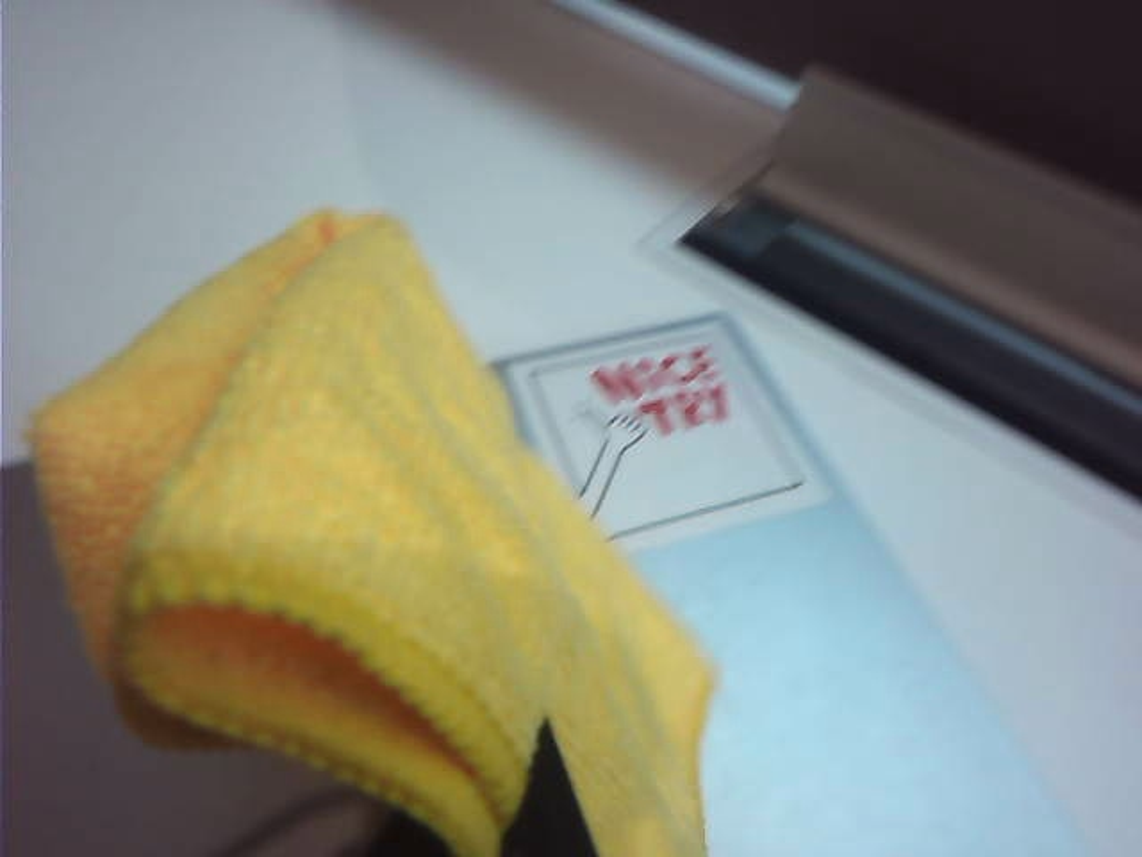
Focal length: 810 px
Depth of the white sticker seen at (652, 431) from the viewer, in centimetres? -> 29.0 cm or so.
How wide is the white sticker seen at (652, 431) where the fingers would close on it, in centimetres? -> Probably around 8.8 cm.
